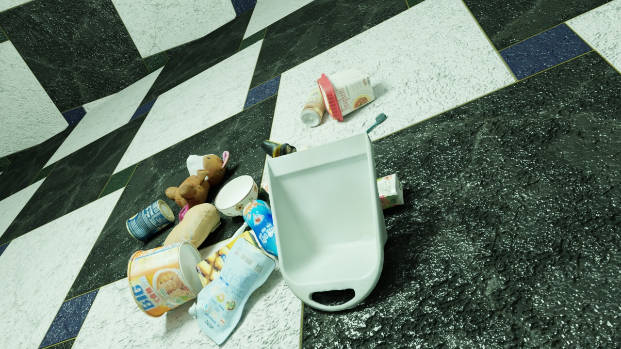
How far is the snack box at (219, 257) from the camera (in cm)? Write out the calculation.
Edge pixels: (199, 276), (254, 238)
Real size ≈ 14.2 cm
Size in the image = √((254 − 199)² + (276 − 238)²) = 67 px
Focal length ≈ 450 px
Depth = focal length × real size ÷ size in the image = 450 × 14.2 ÷ 67 = 95.4 cm
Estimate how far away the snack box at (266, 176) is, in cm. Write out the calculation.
Edge pixels: (307, 147), (267, 193)
Real size ≈ 15.3 cm
Size in the image = √((307 − 267)² + (193 − 147)²) = 61 px
Depth = focal length × real size ÷ size in the image = 450 × 15.3 ÷ 61 = 112.9 cm
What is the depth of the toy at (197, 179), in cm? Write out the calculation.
Edge pixels: (227, 151), (188, 207)
Real size ≈ 19.4 cm
Size in the image = √((227 − 188)² + (207 − 151)²) = 68 px
Depth = focal length × real size ÷ size in the image = 450 × 19.4 ÷ 68 = 128.4 cm
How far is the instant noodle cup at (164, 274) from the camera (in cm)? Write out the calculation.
Edge pixels: (128, 283), (201, 283)
Real size ≈ 15.8 cm
Size in the image = 201 − 128 = 73 px
Depth = focal length × real size ÷ size in the image = 450 × 15.8 ÷ 73 = 97.4 cm
